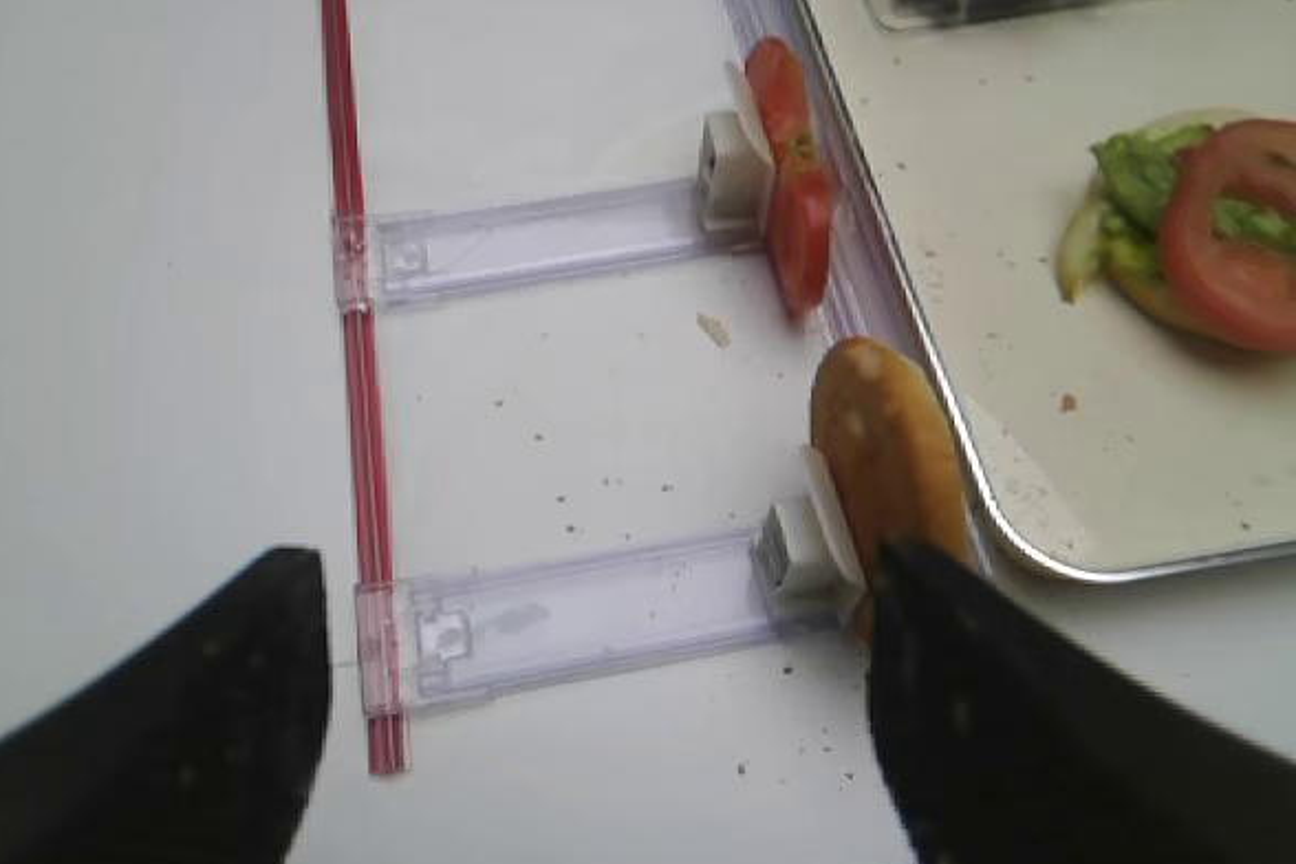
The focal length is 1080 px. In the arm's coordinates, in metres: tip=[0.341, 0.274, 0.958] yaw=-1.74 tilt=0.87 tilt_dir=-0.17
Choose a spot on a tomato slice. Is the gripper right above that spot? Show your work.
Tomato slice: pixel (1235, 283)
Spot straight below the gripper: (591, 820)
Error right in the image ≈ 0.205 m
Error up in the image ≈ 0.155 m
Image right, in the arm's axes = (cos(yaw), sin(yaw)) = (cos(-1.74), sin(-1.74)) = (-0.168, -0.986)
Image up, in the arm's axes = (-sin(yaw), cos(yaw)) = (0.986, -0.168)
Move = error right × image right + error up × image up = 0.205 × (-0.168, -0.986) + 0.155 × (0.986, -0.168) = (0.118, -0.228) m
New position = tip + move = (0.341, 0.274) + (0.118, -0.228) = (0.459, 0.046) m
Length of the move = √(0.118² + (-0.228)²) = 0.257 m
Lined up (within 0.02 m)? 0.257 ≥ 0.02, so no
